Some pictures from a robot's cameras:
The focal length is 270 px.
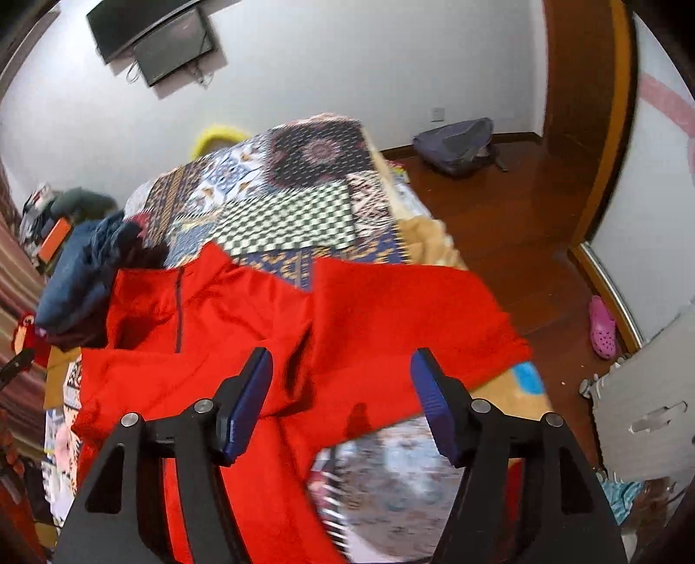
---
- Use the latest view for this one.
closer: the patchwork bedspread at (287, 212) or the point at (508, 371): The point at (508, 371).
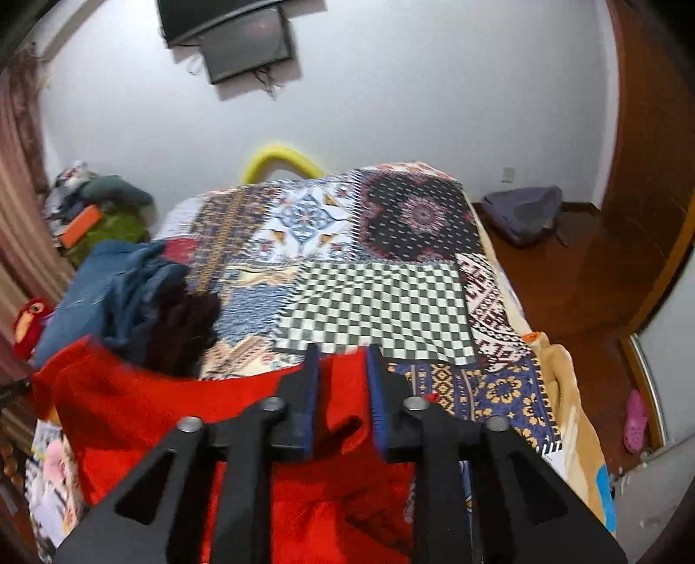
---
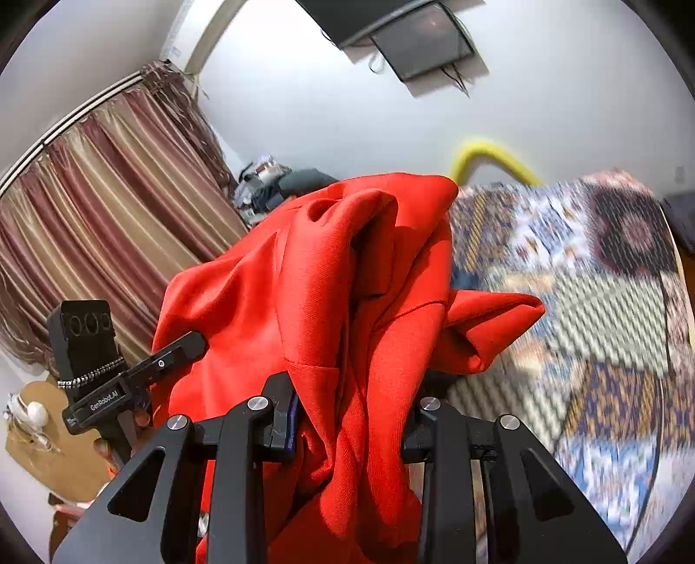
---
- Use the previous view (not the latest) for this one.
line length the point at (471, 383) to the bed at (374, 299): 18.6 centimeters.
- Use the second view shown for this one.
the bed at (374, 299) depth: 39.6 centimeters.
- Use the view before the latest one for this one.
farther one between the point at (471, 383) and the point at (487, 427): The point at (471, 383).
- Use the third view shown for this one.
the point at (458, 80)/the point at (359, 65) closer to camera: The point at (458, 80).
